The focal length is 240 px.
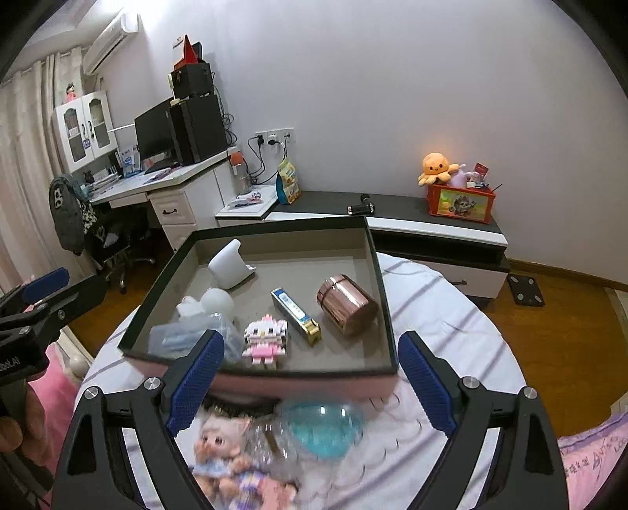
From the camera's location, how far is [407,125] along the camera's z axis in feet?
3.209

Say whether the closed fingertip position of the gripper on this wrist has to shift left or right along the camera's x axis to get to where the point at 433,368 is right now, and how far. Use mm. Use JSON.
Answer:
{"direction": "right", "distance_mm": 46}

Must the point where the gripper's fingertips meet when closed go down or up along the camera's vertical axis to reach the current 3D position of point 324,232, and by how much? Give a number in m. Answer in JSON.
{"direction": "up", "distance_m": 0.090}

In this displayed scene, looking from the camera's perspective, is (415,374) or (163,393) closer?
(163,393)

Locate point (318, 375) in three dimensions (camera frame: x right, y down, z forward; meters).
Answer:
(0.007, 0.078, 0.167)

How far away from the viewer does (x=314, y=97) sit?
1027mm

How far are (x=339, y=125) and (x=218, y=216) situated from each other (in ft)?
2.651

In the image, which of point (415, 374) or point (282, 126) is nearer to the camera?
point (415, 374)

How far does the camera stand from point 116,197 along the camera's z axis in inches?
45.67

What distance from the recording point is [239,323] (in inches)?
10.96

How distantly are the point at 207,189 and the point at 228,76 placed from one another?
0.723m

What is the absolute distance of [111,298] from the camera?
4.808ft

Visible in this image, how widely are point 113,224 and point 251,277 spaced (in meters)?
1.789

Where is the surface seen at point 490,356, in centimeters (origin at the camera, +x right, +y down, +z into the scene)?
(19.4, 9.3, 19.3)

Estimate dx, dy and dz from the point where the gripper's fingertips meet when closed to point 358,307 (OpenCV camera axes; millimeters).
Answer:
(45, 0, 91)

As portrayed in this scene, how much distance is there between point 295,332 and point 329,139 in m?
1.186

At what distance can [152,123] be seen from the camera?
3.822ft

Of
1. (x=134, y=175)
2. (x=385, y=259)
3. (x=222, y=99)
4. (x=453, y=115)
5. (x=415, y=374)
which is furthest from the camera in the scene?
(x=134, y=175)

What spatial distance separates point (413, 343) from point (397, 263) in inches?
10.00

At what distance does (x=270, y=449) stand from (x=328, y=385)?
0.239 ft

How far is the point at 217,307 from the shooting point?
0.246 metres

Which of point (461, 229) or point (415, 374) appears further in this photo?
point (461, 229)

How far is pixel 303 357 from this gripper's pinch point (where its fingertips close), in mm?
118

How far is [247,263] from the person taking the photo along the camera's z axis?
14.48 inches

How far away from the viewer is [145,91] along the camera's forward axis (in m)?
1.158

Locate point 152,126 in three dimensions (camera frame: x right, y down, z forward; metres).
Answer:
(-1.076, -0.974, 1.183)

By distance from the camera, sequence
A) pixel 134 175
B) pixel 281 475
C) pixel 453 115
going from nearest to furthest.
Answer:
pixel 281 475, pixel 453 115, pixel 134 175
